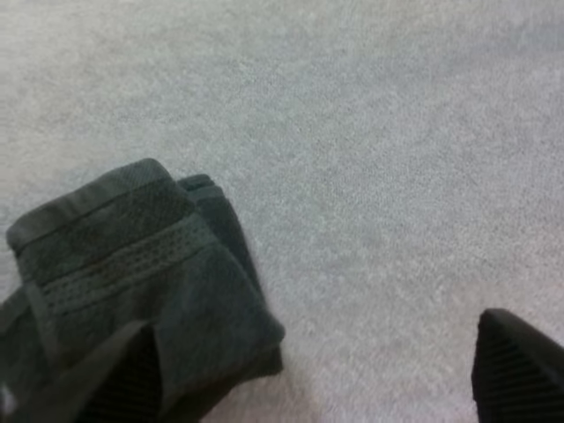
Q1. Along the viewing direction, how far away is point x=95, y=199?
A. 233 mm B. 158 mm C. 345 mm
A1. C.

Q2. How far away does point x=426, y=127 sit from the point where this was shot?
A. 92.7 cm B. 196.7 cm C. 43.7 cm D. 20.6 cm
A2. C.

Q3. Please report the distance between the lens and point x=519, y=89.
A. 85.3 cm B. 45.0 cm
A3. B.

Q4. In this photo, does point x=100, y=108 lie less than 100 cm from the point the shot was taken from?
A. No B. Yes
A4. B.

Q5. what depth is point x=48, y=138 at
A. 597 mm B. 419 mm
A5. B.

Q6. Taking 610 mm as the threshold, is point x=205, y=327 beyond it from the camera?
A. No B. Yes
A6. A.

